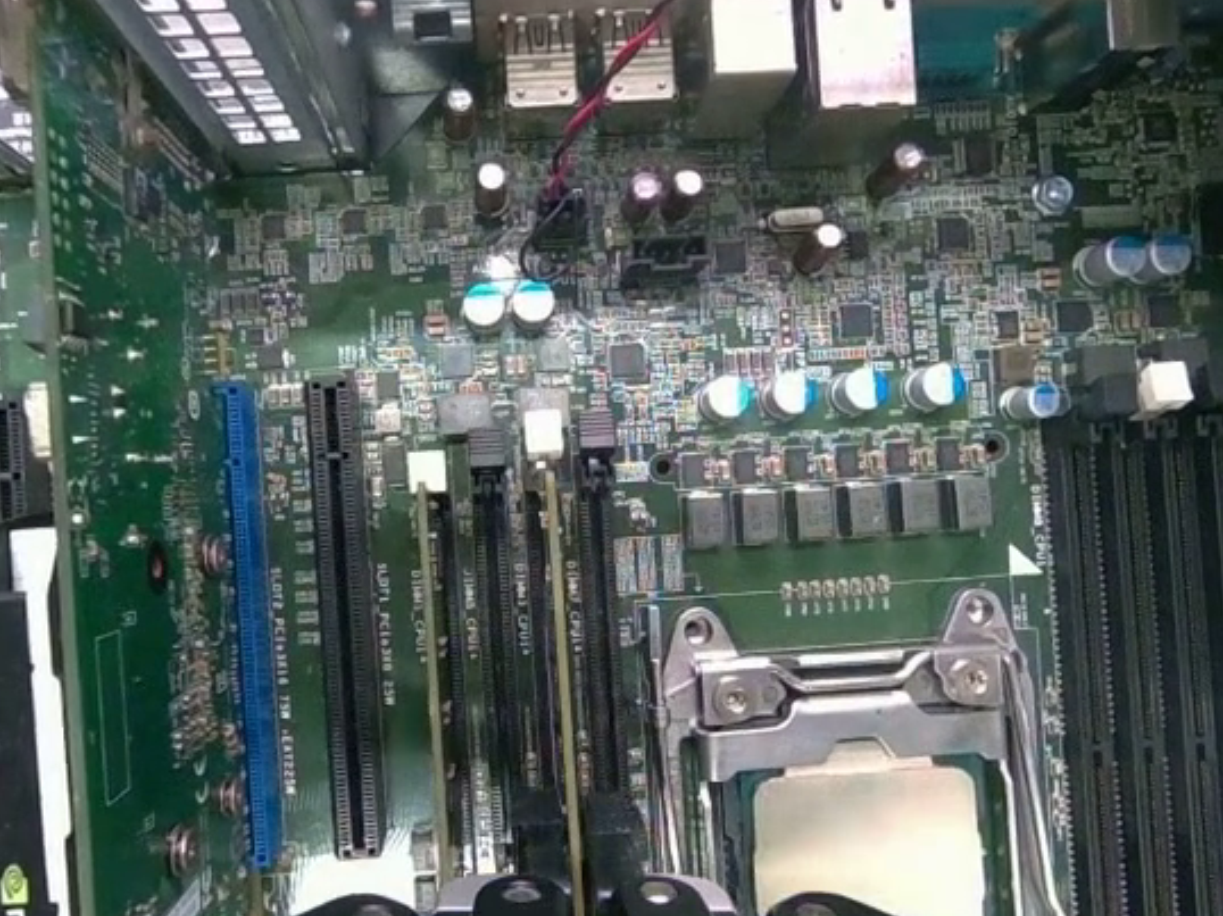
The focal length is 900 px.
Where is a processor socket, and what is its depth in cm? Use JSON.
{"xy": [860, 817], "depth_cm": 17.0}
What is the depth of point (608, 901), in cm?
12.5
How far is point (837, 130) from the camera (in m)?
0.161
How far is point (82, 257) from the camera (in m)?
0.113
